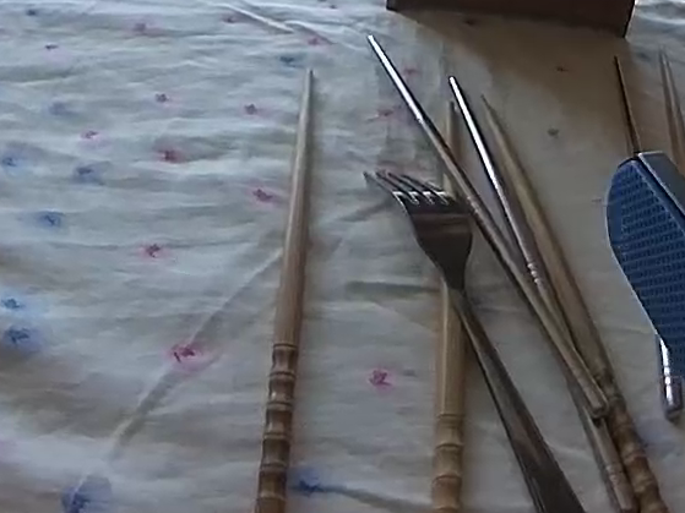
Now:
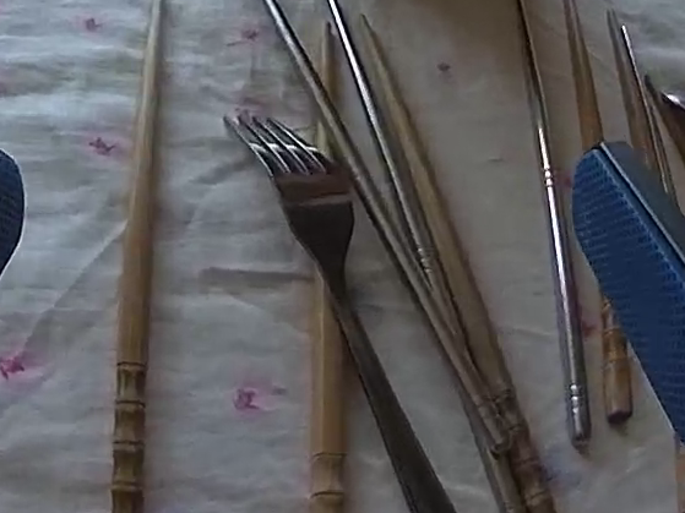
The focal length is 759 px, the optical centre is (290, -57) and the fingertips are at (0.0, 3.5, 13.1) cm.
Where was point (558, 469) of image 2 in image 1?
[653, 438]
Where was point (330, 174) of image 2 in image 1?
[453, 211]
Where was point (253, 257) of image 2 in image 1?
[389, 274]
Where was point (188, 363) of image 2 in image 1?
[332, 351]
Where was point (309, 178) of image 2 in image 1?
[435, 213]
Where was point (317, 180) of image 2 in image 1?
[442, 215]
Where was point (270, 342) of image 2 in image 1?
[402, 336]
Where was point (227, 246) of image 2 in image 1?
[368, 266]
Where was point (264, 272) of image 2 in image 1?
[398, 284]
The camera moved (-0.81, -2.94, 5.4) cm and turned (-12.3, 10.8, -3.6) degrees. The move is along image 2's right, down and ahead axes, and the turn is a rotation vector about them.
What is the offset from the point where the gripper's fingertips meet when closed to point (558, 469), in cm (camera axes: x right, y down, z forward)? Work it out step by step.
In image 1: (653, 438)
Lens distortion: noticeable, but triangulation still works here
With the camera's turn undone = (653, 438) rotated by (12.3, -10.8, 3.6) degrees = (441, 224)
Parallax in y = 224 - 469 = -245 px
Pixels from centre = 224 - (-57) = 281 px
Depth = (focal length × move down - pixels from centre × move ahead) / parallax = (759 × (-2.94) - 281 × 5.4) / (-245) = (-2231.46 - 1517.4) / (-245) = -3748.86 / (-245) = 15.3 cm
Right of the camera ≈ 7.0 cm
Down from the camera ≈ 13.7 cm
From the fingertips = (right, down, depth) - fingertips = (7.0, 13.7, 15.3) - (0.0, 3.5, 13.1) = (7.0, 10.2, 2.2) cm
Would the fingertips close on that exact spot? no
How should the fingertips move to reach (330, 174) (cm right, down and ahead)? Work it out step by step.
In image 1: (453, 211)
Lens distortion: too large to triangulate
Estimated depth ≈ 21.9 cm
Right of the camera ≈ 1.2 cm
Down from the camera ≈ 6.9 cm
From the fingertips = (right, down, depth) - fingertips = (1.2, 6.9, 21.9) - (0.0, 3.5, 13.1) = (1.2, 3.4, 8.8) cm
Would the fingertips close on that exact spot? no
